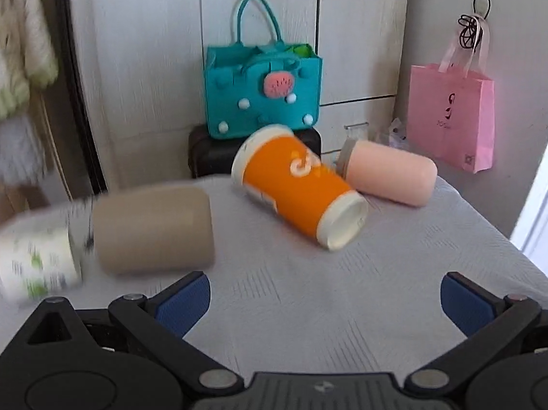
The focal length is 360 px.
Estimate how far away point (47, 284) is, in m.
0.246
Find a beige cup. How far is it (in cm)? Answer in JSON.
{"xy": [155, 231], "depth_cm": 27.3}
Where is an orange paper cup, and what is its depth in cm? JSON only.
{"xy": [298, 187], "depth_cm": 34.1}
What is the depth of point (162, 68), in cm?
86.9
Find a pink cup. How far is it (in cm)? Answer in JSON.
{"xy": [387, 175], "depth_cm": 40.5}
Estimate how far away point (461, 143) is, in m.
0.937
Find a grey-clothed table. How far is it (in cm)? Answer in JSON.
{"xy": [298, 308], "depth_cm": 28.8}
